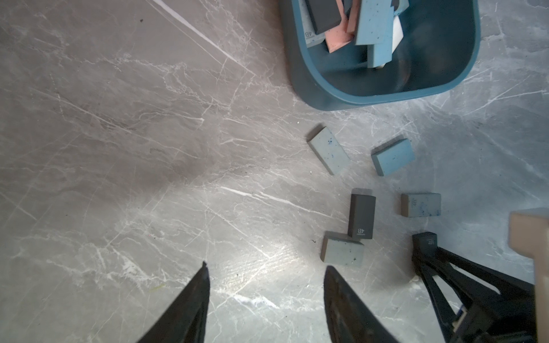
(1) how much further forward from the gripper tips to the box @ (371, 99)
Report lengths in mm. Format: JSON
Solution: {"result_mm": 92}
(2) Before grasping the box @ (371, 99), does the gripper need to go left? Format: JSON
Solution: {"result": false}
